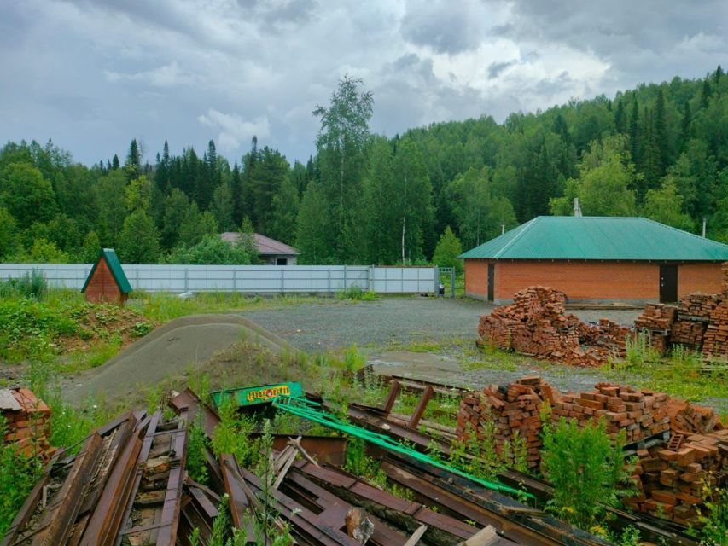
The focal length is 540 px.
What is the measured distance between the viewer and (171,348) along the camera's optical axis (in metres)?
11.0

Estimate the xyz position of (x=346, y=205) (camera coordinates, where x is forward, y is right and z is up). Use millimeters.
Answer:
(40625, -1256, 5060)

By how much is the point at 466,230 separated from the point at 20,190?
49.4m

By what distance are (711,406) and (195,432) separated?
8.62 m

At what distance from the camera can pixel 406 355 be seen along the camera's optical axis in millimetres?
14759

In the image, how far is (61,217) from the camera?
57456mm

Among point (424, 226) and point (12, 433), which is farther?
point (424, 226)

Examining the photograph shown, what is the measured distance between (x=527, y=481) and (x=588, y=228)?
29498 mm

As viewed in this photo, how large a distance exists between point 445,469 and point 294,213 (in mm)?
65038

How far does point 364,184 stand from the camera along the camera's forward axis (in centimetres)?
4146

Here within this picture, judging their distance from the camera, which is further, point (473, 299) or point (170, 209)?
point (170, 209)

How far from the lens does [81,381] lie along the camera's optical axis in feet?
36.7

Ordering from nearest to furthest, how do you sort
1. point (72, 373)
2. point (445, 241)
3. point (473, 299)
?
point (72, 373), point (473, 299), point (445, 241)

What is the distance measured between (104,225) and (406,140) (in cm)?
3515

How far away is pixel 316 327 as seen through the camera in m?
20.0

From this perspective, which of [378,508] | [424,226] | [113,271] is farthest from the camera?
[424,226]

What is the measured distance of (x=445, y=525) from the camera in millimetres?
4317

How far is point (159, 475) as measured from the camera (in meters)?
4.79

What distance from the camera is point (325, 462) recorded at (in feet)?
19.7

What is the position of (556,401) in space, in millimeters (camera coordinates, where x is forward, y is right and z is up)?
(6270, 2239, -1496)

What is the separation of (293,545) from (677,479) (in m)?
3.59

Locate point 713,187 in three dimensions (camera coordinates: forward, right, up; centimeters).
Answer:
(7102, 4651, 1143)

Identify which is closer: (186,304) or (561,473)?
(561,473)
